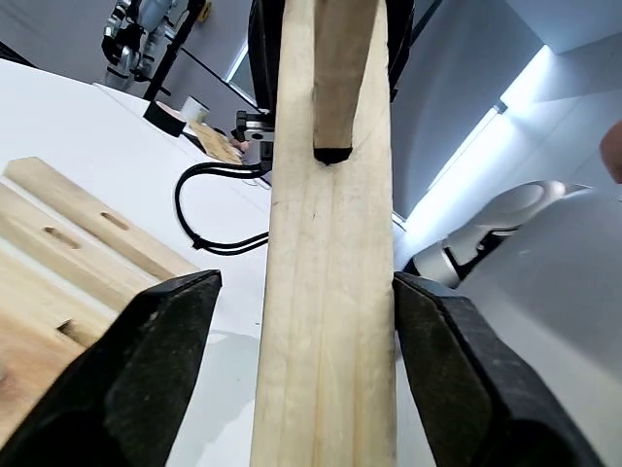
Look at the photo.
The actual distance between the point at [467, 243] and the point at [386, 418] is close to 27 cm.
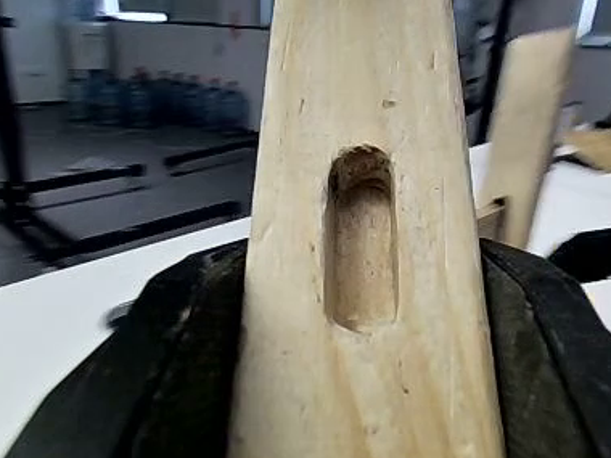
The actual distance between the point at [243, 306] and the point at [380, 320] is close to 2 cm.
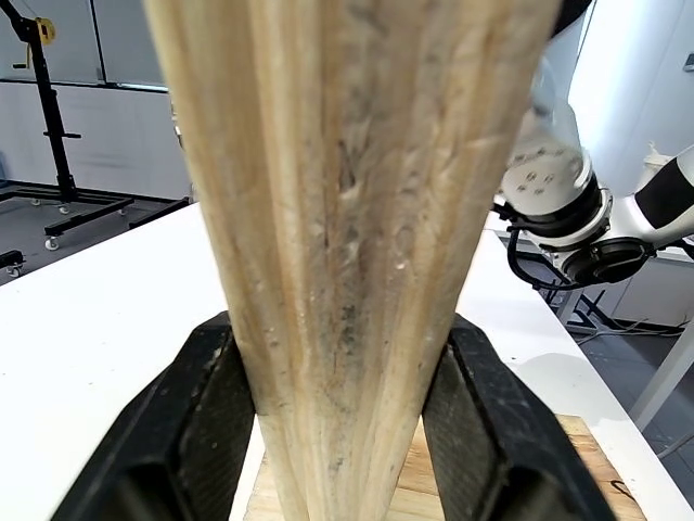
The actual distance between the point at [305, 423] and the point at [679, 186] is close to 36 cm.
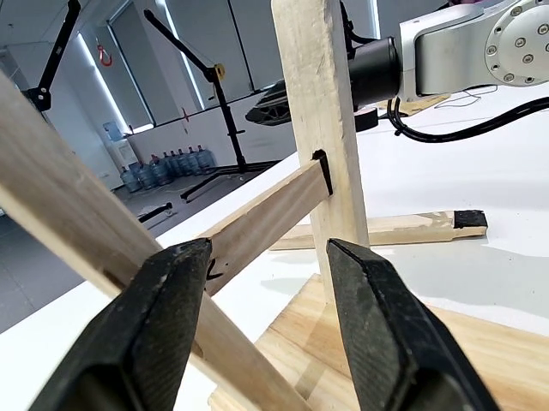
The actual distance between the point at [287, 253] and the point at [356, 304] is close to 27 cm.
